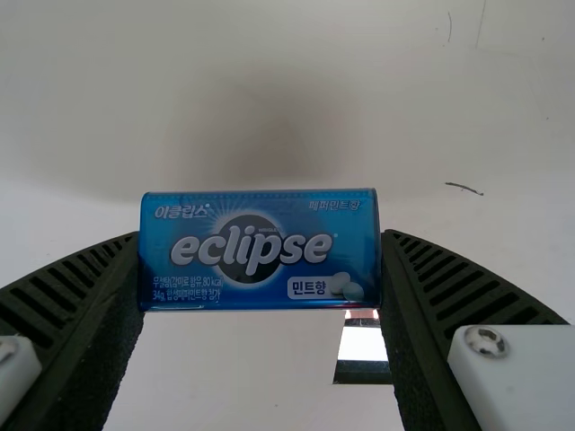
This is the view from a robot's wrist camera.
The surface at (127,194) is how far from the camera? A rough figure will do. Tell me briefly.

Approximately 16 cm.

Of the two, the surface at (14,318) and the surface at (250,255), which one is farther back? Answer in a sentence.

It would be the surface at (250,255).

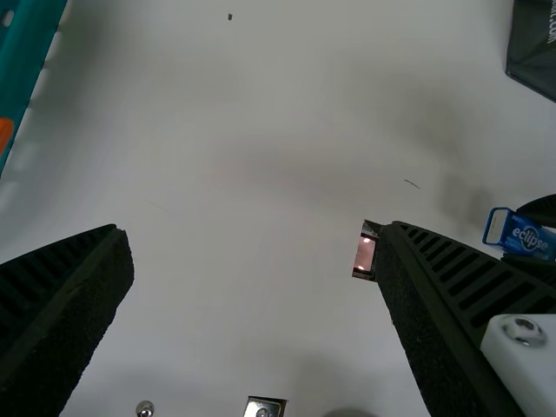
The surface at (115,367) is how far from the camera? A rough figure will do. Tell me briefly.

Approximately 26 cm.

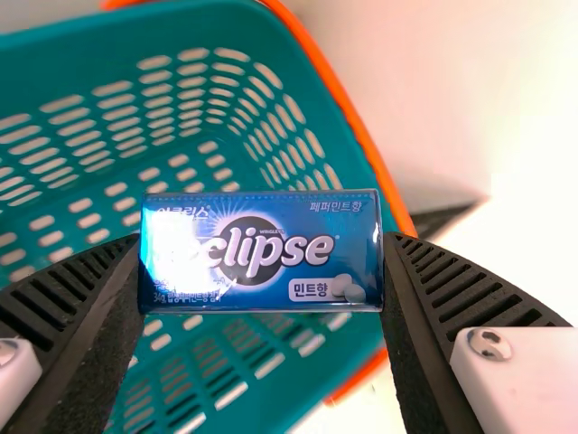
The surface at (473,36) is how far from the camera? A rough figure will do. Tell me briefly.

Approximately 30 cm.

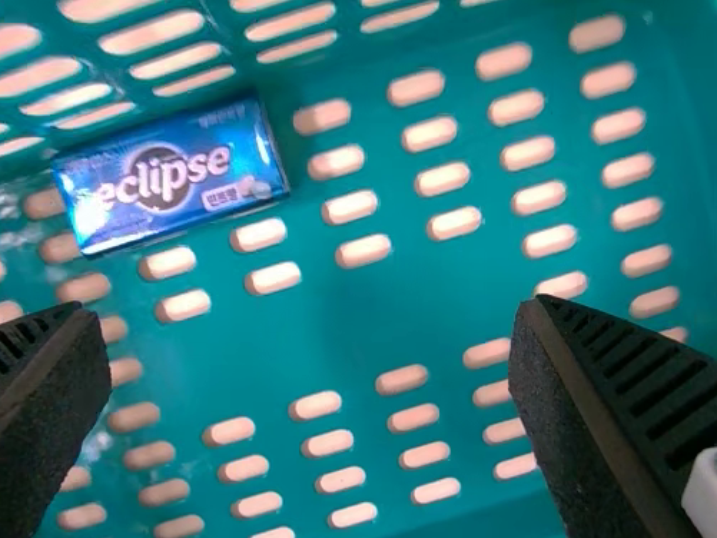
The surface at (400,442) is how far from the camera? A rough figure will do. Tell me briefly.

Approximately 24 cm.

